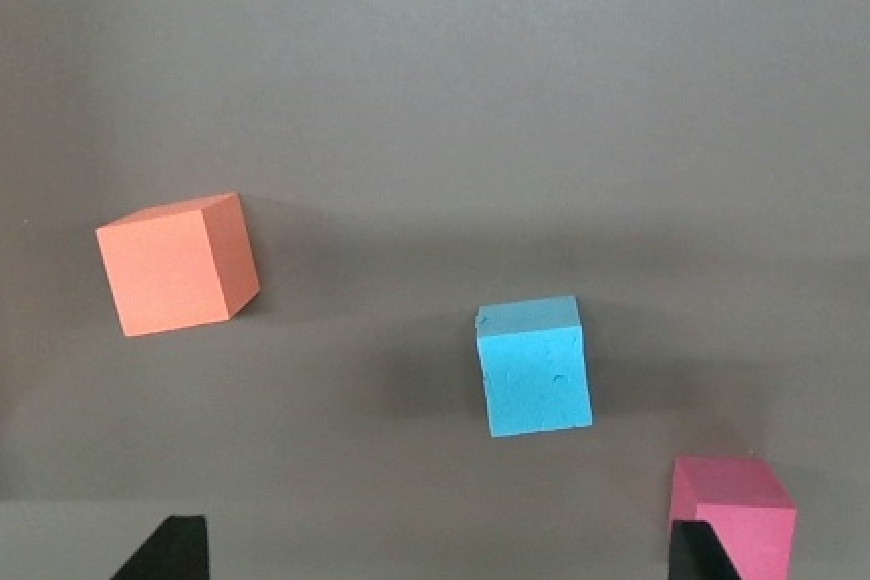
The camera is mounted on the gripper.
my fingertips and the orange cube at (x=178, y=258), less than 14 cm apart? no
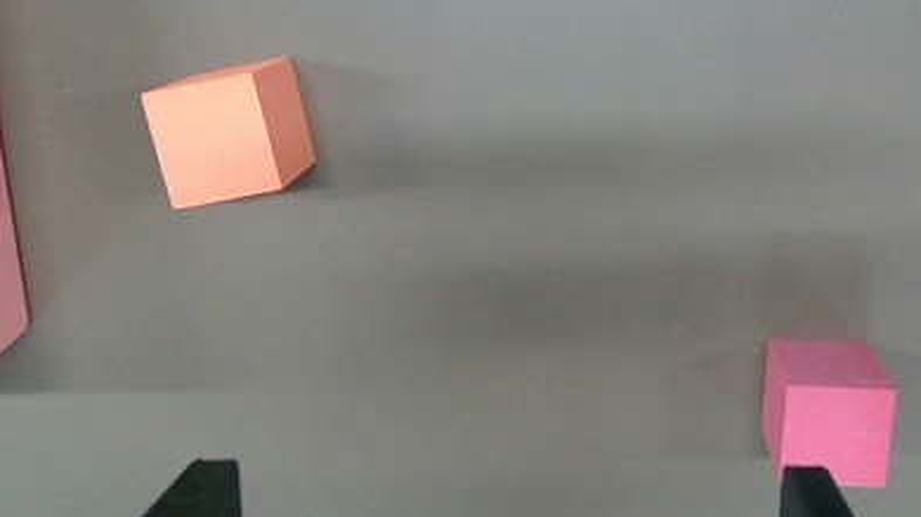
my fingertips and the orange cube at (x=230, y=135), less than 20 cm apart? no
